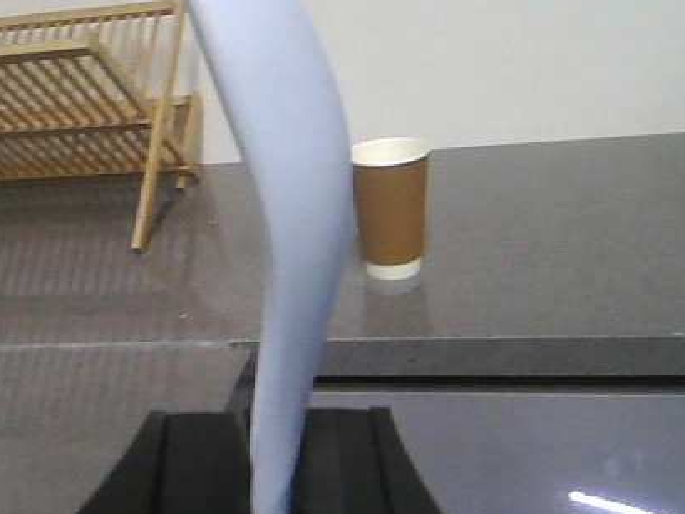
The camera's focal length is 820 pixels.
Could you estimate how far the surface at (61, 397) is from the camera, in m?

0.730 m

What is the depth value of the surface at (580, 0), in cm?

119.4 cm

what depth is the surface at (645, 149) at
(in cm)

119.0 cm

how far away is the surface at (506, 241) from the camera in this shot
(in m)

0.944 m

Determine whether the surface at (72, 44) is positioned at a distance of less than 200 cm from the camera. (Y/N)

Y

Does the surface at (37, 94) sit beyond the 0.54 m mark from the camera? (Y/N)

Y

